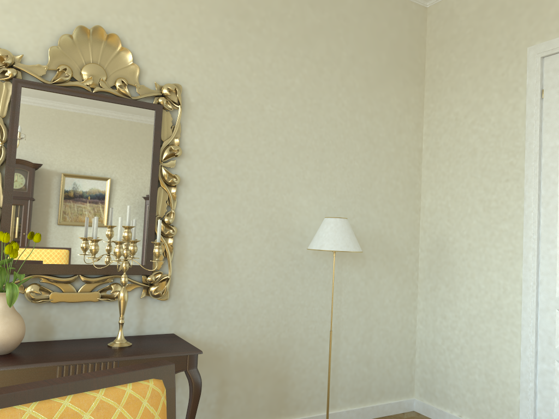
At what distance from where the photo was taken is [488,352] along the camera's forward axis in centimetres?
353

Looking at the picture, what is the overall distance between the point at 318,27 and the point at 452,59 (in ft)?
3.90

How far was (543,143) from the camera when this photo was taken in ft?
10.8

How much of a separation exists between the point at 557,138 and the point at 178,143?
2.49 m

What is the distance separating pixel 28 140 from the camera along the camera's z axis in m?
2.62

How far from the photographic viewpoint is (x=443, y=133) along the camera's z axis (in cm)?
403

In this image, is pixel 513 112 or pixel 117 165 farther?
pixel 513 112

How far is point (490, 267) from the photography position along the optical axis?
11.7 feet

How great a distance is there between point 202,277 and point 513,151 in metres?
2.36

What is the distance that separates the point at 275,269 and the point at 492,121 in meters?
1.96

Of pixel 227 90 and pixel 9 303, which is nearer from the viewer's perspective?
pixel 9 303

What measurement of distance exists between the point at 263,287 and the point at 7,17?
2.23 m

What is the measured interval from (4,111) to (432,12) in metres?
3.47

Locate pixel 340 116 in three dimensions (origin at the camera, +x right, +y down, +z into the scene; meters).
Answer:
(0.48, -0.72, 3.77)

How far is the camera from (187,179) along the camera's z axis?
3122mm

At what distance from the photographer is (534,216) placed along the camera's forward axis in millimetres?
3281

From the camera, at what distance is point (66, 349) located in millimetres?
2456

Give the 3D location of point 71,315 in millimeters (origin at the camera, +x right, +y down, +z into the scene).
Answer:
(-1184, 601, 2753)

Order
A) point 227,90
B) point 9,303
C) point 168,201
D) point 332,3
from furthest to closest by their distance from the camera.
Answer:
point 332,3, point 227,90, point 168,201, point 9,303

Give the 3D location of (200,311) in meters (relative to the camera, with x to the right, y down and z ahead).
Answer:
(-0.51, 0.66, 3.15)

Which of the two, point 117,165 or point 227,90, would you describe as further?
point 227,90

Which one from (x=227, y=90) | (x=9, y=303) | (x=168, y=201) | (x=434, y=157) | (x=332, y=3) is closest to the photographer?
(x=9, y=303)

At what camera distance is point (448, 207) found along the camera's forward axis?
3931 millimetres
